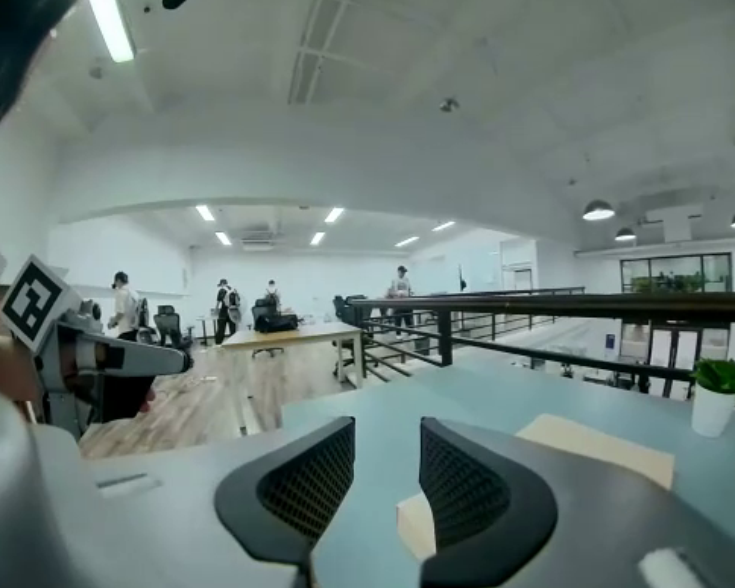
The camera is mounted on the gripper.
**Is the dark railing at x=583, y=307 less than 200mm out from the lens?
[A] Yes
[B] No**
B

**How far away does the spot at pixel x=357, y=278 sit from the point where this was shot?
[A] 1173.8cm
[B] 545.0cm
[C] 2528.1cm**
B

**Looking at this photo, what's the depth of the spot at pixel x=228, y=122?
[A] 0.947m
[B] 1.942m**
B

